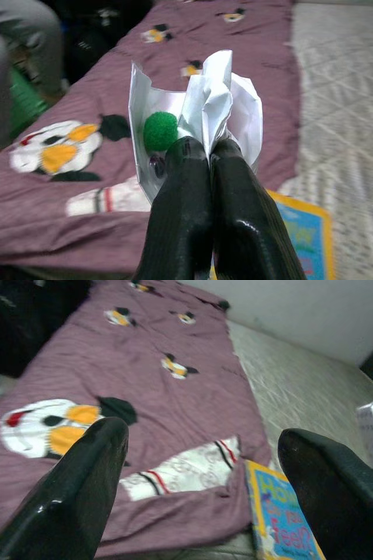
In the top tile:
Does a 3 cm opening suffice to grasp the green ball at (x=159, y=132) across its width? (yes/no) -> yes
Kindly provide the distance between the green ball at (x=159, y=132) and the crumpled white wrapper at (x=224, y=99). Give it in cm. A rough figure will do. -> ~3 cm
In this picture, how far from the camera is the crumpled white wrapper at (x=224, y=99)? Give it in cm. A rough figure will do. -> ~9 cm
